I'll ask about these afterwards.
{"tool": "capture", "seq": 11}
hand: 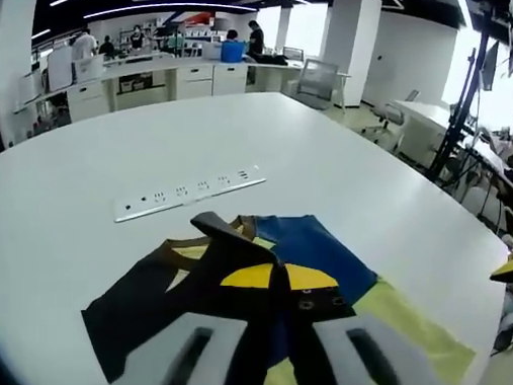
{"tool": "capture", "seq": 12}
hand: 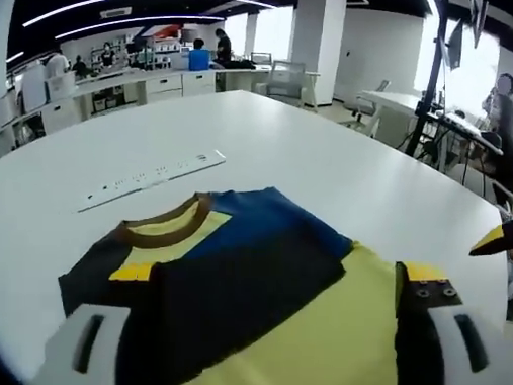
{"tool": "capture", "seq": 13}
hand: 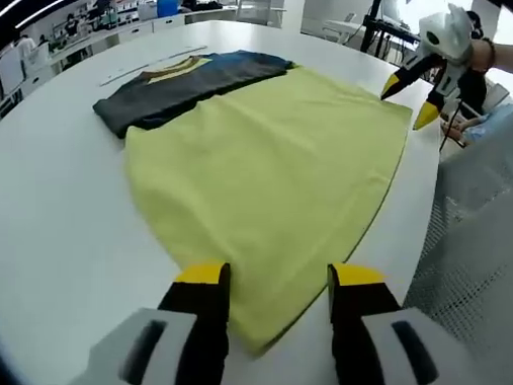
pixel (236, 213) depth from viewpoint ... 147 millimeters
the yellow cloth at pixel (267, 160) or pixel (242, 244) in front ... pixel (242, 244)
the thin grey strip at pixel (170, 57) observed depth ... 402 millimeters
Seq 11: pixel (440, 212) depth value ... 371 millimeters
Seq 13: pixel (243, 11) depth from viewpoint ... 2091 millimeters
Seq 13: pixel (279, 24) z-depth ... 2957 millimeters
